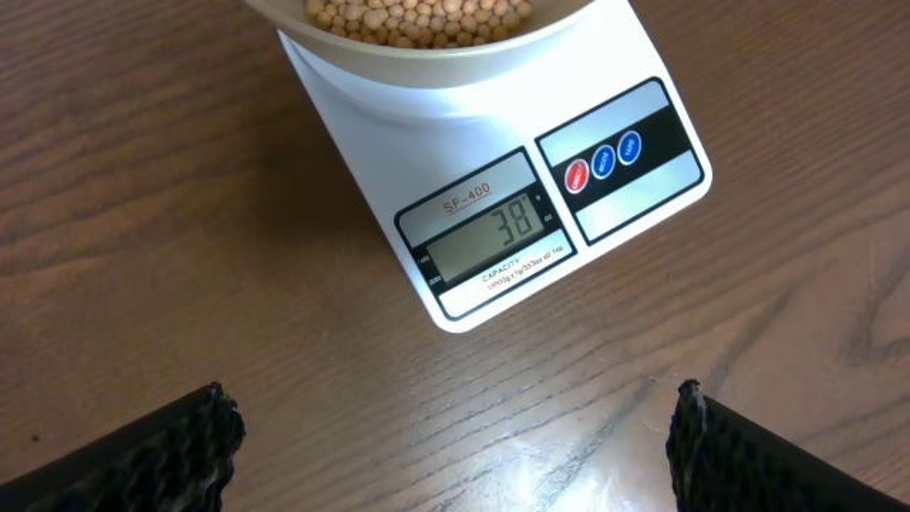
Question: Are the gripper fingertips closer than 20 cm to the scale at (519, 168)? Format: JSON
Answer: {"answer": true}

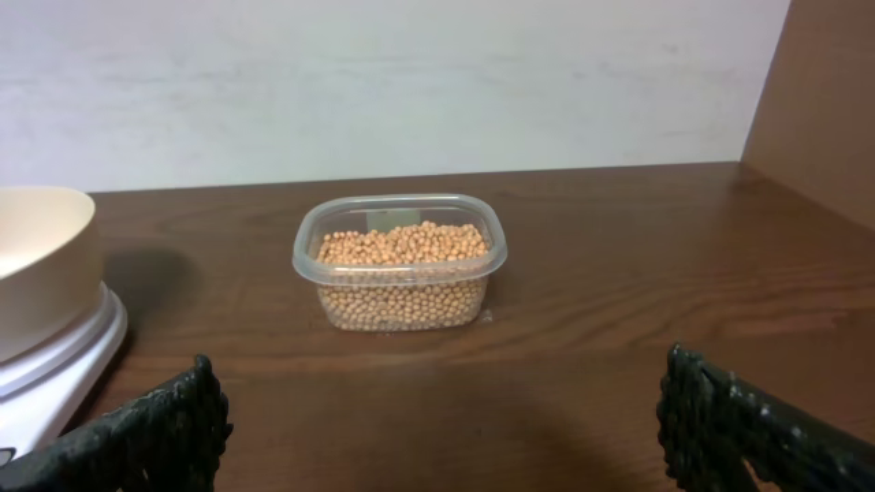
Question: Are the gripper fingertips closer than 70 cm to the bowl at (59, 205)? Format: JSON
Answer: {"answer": true}

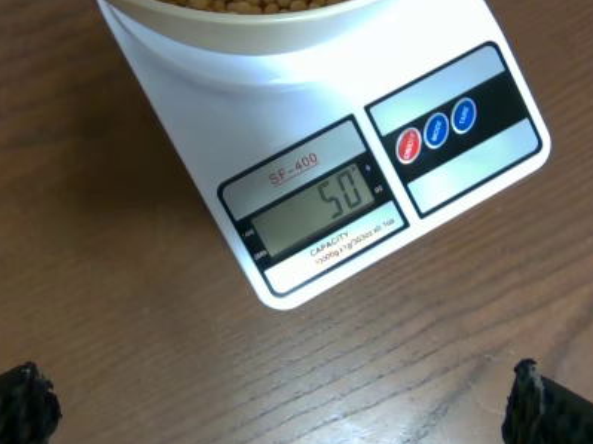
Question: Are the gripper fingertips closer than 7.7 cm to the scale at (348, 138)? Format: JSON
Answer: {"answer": false}

